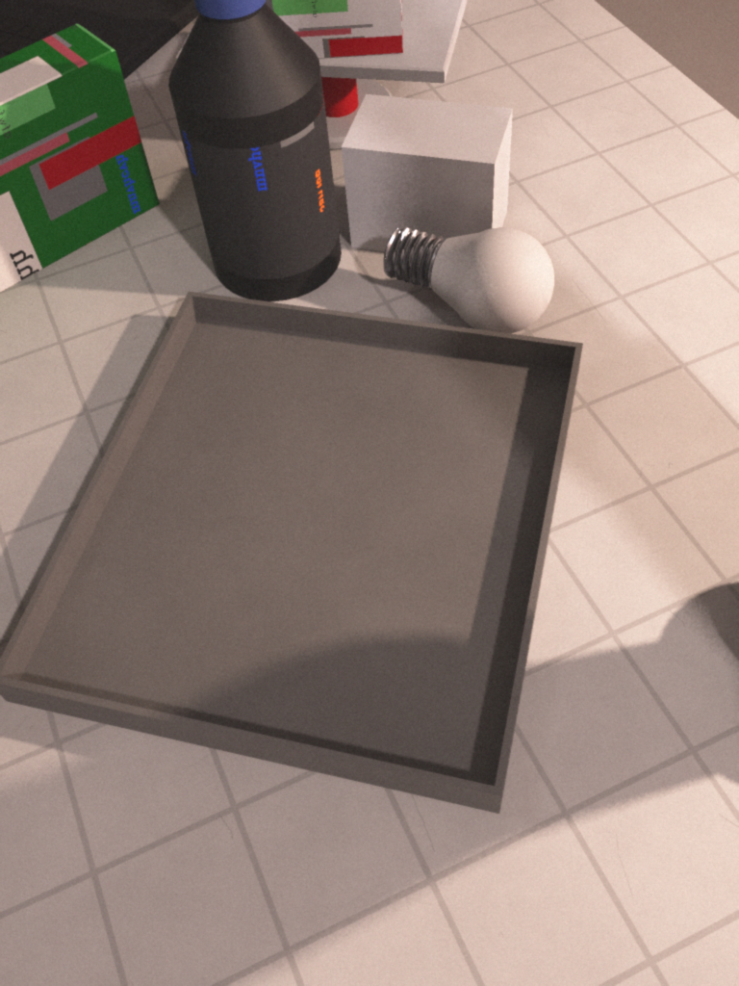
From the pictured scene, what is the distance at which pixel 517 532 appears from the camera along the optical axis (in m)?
0.412

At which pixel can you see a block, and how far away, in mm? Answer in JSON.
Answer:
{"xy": [425, 168], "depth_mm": 476}

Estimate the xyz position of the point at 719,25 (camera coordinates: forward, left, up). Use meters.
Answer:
(2.036, -0.717, 0.957)

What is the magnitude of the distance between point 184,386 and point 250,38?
156 mm

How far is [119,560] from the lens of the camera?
1.369ft

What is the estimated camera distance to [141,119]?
61.1cm

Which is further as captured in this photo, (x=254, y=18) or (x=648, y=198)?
(x=648, y=198)

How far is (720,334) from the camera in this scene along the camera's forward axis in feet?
1.555

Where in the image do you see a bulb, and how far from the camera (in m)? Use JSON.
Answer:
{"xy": [477, 273], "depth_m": 0.449}

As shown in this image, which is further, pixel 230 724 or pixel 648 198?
pixel 648 198

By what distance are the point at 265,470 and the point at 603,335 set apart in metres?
0.176

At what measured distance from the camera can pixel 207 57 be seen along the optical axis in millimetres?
418

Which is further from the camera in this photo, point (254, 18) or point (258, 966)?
point (254, 18)

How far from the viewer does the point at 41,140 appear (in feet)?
1.604

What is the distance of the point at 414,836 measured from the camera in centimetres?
34.5

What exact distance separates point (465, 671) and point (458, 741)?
0.028 metres

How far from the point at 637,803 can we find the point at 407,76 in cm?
37.2

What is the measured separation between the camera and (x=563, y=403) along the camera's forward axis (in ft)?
1.481

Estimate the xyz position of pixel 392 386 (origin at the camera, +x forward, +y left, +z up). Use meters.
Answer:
(0.464, -0.011, 0.050)
